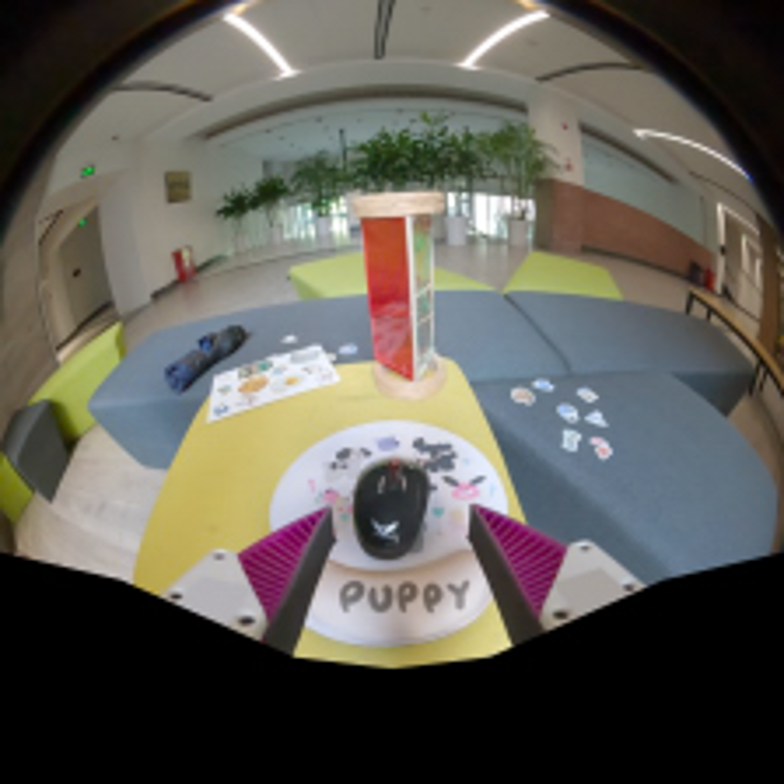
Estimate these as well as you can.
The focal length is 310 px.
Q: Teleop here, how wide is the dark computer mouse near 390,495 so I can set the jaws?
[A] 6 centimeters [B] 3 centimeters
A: [A] 6 centimeters
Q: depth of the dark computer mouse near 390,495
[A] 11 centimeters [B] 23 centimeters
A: [B] 23 centimeters
